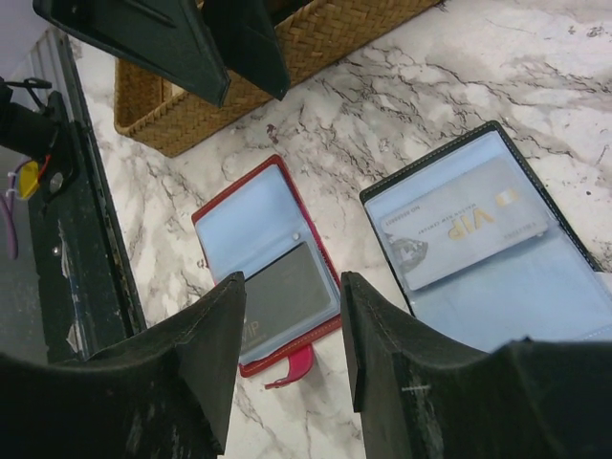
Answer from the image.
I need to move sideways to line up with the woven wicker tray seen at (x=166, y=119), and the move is 12cm to the left.
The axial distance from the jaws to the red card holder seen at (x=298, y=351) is 3cm.
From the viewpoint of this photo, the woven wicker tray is 35cm away.
